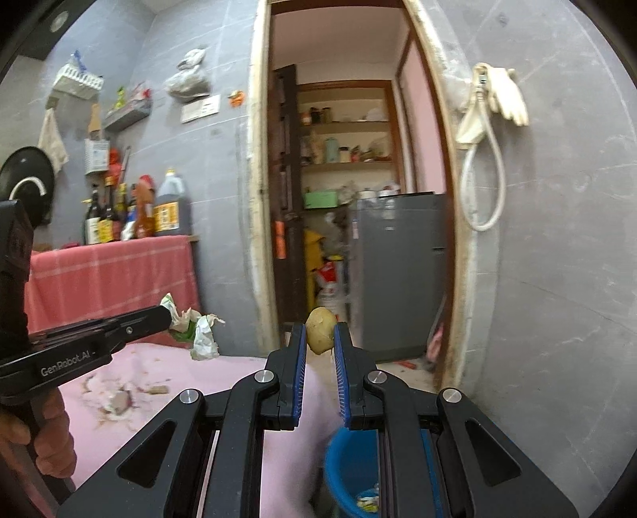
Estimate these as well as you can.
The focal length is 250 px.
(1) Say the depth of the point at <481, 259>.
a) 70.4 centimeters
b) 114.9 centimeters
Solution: a
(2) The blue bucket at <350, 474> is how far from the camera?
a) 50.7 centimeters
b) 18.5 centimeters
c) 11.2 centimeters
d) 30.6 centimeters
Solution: d
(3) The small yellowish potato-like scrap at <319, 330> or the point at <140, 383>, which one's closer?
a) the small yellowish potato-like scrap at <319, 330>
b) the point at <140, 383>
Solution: a
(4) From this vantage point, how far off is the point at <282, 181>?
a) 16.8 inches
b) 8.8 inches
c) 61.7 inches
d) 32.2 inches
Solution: c
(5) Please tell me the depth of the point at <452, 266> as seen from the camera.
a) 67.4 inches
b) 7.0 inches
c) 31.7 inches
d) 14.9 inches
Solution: c
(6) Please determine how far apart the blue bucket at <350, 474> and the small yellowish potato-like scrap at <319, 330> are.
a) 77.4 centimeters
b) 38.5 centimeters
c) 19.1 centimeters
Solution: b
